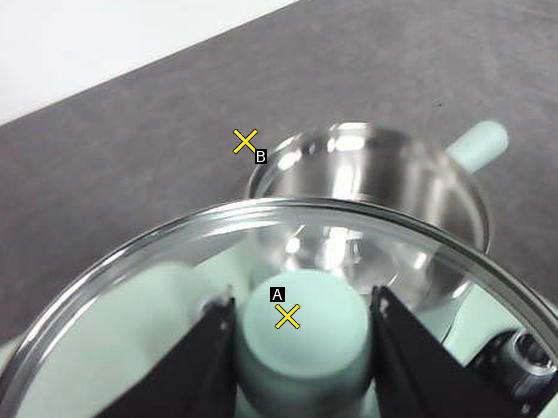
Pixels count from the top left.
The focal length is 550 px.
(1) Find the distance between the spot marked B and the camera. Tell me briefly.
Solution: That's 0.592 metres.
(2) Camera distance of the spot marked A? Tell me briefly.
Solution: That's 0.112 metres.
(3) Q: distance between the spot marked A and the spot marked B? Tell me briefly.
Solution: Around 0.490 metres.
